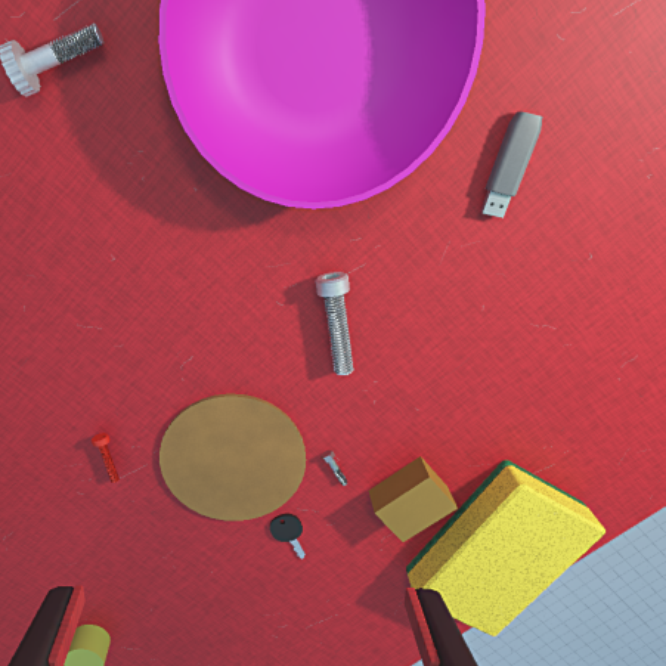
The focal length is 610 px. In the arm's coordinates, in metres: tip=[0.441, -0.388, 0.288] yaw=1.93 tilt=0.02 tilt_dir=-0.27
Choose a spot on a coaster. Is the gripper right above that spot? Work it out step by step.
Coaster: at (232, 457)
Going straight down, the gripper lands at: (254, 272)
Gap right in the picture ≈ -0.013 m
Gap up in the picture ≈ -0.123 m
Picture right, in the arm's axes = (cos(yaw), sin(yaw)) = (cos(1.93), sin(1.93)) = (-0.352, 0.936)
Picture up, in the arm's axes = (-sin(yaw), cos(yaw)) = (-0.936, -0.352)
Move = gap right * picture right + gap up * picture up = -0.013 * (-0.352, 0.936) + (-0.123) * (-0.936, -0.352) = (0.120, 0.031) m
Target = tip + move = (0.441, -0.388) + (0.120, 0.031) = (0.561, -0.357) m
Length of the move = sqrt(0.120^2 + 0.031^2) = 0.124 m
Lined up (within 0.02 m)? 0.124 >= 0.02, so no
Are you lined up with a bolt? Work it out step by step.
Bolt: at (337, 318)
Going straight down, the gripper lands at: (254, 272)
Gap right in the picture ≈ 0.049 m
Gap up in the picture ≈ -0.021 m
Picture right, in the arm's axes = (cos(yaw), sin(yaw)) = (cos(1.93), sin(1.93)) = (-0.352, 0.936)
Picture up, in the arm's axes = (-sin(yaw), cos(yaw)) = (-0.936, -0.352)
Move = gap right * picture right + gap up * picture up = 0.049 * (-0.352, 0.936) + (-0.021) * (-0.936, -0.352) = (0.002, 0.053) m
Target = tip + move = (0.441, -0.388) + (0.002, 0.053) = (0.443, -0.335) m
Length of the move = sqrt(0.002^2 + 0.053^2) = 0.053 m
Lined up (within 0.02 m)? 0.053 >= 0.02, so no
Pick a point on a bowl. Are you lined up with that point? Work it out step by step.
Bowl: at (319, 76)
Going straight down, the gripper lands at: (254, 272)
Gap right in the picture ≈ 0.032 m
Gap up in the picture ≈ 0.102 m
Picture right, in the arm's axes = (cos(yaw), sin(yaw)) = (cos(1.93), sin(1.93)) = (-0.352, 0.936)
Picture up, in the arm's axes = (-sin(yaw), cos(yaw)) = (-0.936, -0.352)
Move = gap right * picture right + gap up * picture up = 0.032 * (-0.352, 0.936) + 0.102 * (-0.936, -0.352) = (-0.107, -0.006) m
Target = tip + move = (0.441, -0.388) + (-0.107, -0.006) = (0.334, -0.394) m
Length of the move = sqrt((-0.107)^2 + (-0.006)^2) = 0.107 m
Lined up (within 0.02 m)? 0.107 >= 0.02, so no
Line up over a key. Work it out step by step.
Key: at (288, 530)
Going straight down, the gripper lands at: (254, 272)
Gap right in the picture ≈ 0.027 m
Gap up in the picture ≈ -0.185 m
Picture right, in the arm's axes = (cos(yaw), sin(yaw)) = (cos(1.93), sin(1.93)) = (-0.352, 0.936)
Picture up, in the arm's axes = (-sin(yaw), cos(yaw)) = (-0.936, -0.352)
Move = gap right * picture right + gap up * picture up = 0.027 * (-0.352, 0.936) + (-0.185) * (-0.936, -0.352) = (0.164, 0.090) m
Target = tip + move = (0.441, -0.388) + (0.164, 0.090) = (0.605, -0.298) m
Length of the move = sqrt(0.164^2 + 0.090^2) = 0.187 m
Lined up before moving (within 0.02 m)? 0.187 >= 0.02, so no
